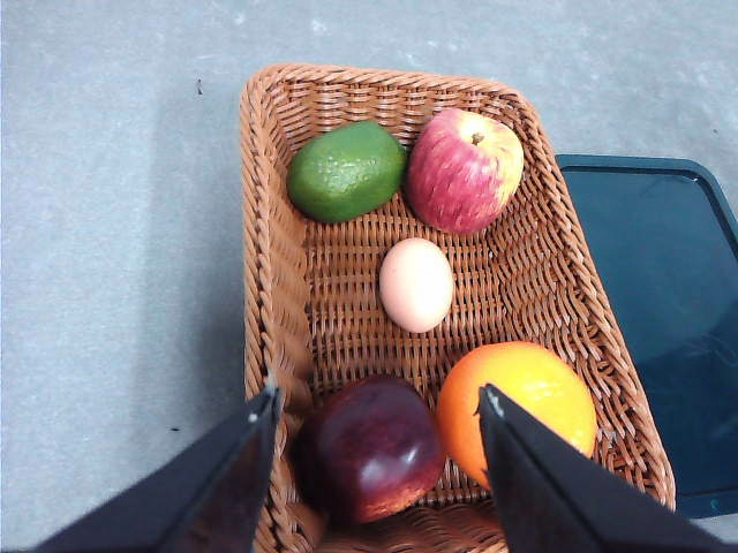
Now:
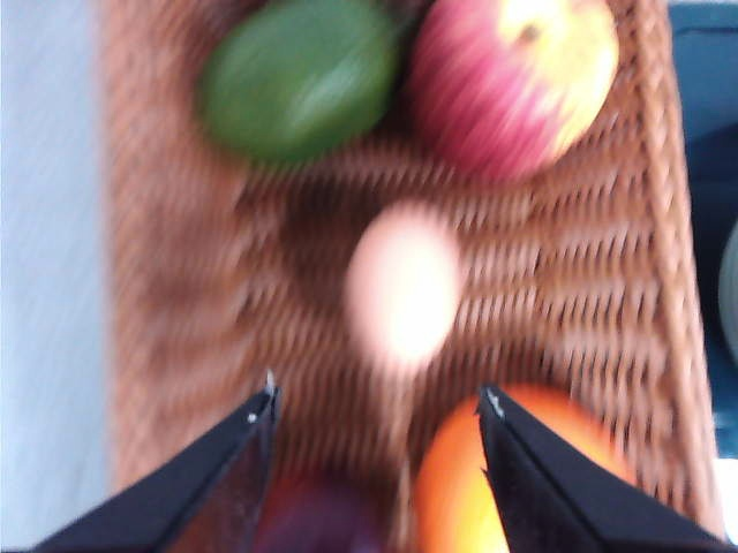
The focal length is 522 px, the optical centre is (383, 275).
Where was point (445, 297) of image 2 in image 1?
[442, 287]
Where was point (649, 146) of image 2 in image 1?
[553, 203]
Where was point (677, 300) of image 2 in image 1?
[585, 279]
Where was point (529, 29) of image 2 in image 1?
[475, 137]
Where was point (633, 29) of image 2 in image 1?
[531, 149]
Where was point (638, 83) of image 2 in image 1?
[539, 175]
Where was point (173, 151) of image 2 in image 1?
[276, 198]
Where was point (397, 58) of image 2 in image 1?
[402, 158]
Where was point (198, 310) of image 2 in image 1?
[286, 289]
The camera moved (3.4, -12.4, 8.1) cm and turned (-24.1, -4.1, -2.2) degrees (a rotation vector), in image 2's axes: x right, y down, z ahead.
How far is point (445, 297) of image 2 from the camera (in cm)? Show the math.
Match in image 1: (442, 287)
Lens distortion: small
With the camera's turn undone = (442, 287) rotated by (24.1, 4.1, 2.2) degrees = (491, 58)
Disparity in y = 58 − 297 = -239 px
Pixels from centre = 58 − 275 = -217 px
Depth = (focal length × move down − pixels from centre × move ahead) / disparity = (522 × (-12.4) − (-217) × 8.1) / (-239) = (-6472.8 − (-1757.7)) / (-239) = -4715.1 / (-239) = 19.7 cm
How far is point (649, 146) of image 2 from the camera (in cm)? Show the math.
Match in image 1: (553, 203)
Lens distortion: small
With the camera's turn undone = (553, 203) rotated by (24.1, 4.1, 2.2) degrees = (637, -48)
Disparity in y = -48 − 146 = -194 px
Pixels from centre = -48 − 275 = -323 px
Depth = (focal length × move down − pixels from centre × move ahead) / disparity = (522 × (-12.4) − (-323) × 8.1) / (-194) = (-6472.8 − (-2616.3)) / (-194) = -3856.5 / (-194) = 19.9 cm
